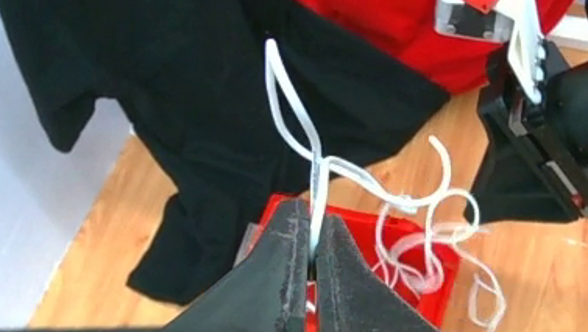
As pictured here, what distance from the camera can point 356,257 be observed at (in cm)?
11.1

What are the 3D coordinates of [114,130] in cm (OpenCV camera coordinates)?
(-21.7, -4.4, 82.5)

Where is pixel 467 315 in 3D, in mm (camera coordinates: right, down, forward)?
(159, 137, 617)

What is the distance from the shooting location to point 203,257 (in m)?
0.67

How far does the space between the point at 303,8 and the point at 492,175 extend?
30.2cm

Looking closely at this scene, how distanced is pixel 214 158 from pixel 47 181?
0.20 m

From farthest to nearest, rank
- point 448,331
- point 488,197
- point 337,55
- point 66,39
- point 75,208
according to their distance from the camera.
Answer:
point 75,208, point 337,55, point 448,331, point 66,39, point 488,197

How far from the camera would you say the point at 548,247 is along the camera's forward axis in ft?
2.05

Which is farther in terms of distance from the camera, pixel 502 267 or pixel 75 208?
pixel 75 208

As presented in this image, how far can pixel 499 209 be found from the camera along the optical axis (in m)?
0.43

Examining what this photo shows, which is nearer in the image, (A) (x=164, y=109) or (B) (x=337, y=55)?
(A) (x=164, y=109)

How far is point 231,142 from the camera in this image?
690 millimetres

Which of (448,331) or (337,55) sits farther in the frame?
(337,55)

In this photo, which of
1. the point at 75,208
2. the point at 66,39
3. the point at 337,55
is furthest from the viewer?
the point at 75,208

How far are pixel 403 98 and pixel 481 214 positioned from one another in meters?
0.27

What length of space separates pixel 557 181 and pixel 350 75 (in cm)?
34.1

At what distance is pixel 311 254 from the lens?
11.6cm

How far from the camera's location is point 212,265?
2.179 ft

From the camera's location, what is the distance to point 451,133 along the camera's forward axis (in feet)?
2.35

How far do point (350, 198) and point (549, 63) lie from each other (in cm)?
35.3

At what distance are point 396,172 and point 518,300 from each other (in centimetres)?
18.1

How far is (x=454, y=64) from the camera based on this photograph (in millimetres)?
674

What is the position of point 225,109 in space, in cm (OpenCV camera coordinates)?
(-6.7, -5.6, 66.5)
